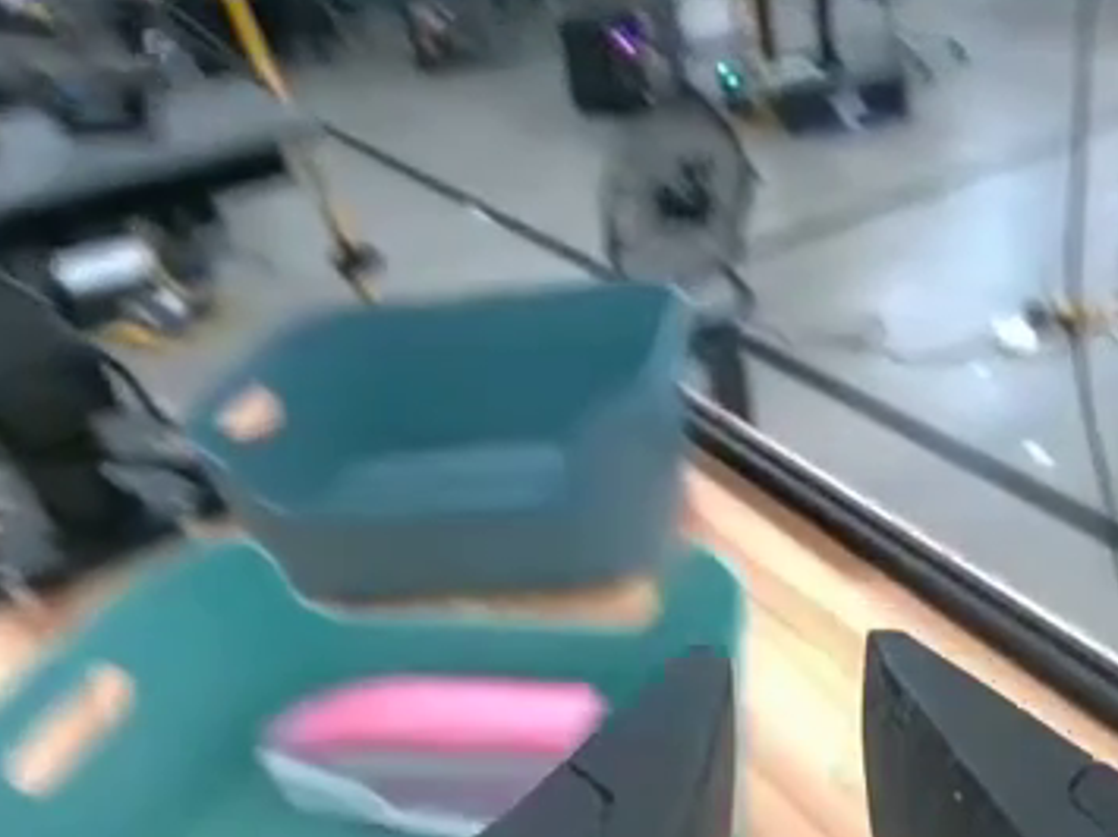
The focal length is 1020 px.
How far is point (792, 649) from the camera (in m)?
0.517
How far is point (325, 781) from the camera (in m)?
0.438
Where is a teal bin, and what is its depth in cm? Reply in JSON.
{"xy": [458, 473], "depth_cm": 69.8}
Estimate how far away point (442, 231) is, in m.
3.855
